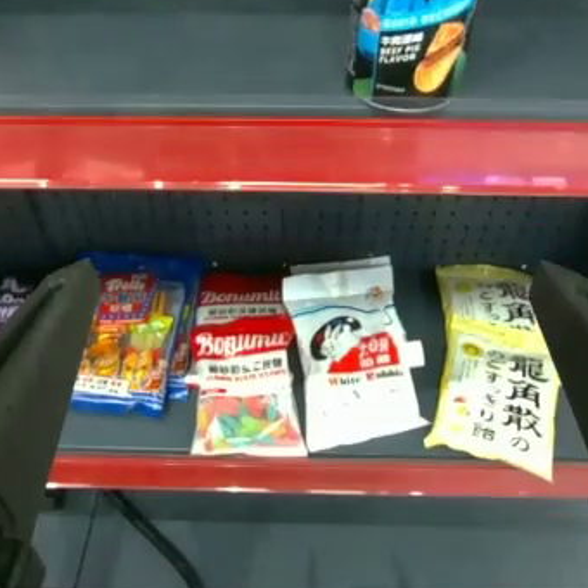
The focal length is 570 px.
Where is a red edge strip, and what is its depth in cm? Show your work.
Location: (360, 154)
Endpoints: (269, 190), (270, 119)
Apparent size = √((270 − 269)² + (190 − 119)²) = 71 px
Actual size ≈ 3.9 cm
Distance from the camera = focal length × actual size / apparent size = 570 × 3.9 / 71 = 31.3 cm
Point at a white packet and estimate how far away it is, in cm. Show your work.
Location: (357, 348)
Endpoints: (342, 271), (369, 438)
Apparent size = √((369 − 342)² + (438 − 271)²) = 169 px
Actual size ≈ 20.8 cm
Distance from the camera = focal length × actual size / apparent size = 570 × 20.8 / 169 = 70.2 cm
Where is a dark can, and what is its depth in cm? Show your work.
Location: (410, 31)
Endpoints: (351, 42), (467, 52)
Apparent size = √((467 − 351)² + (52 − 42)²) = 116 px
Actual size ≈ 6.1 cm
Distance from the camera = focal length × actual size / apparent size = 570 × 6.1 / 116 = 30.0 cm
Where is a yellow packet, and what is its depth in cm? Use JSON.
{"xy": [498, 393], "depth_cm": 64.5}
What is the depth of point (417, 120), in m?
0.311
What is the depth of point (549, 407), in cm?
63.6
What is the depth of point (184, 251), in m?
0.788
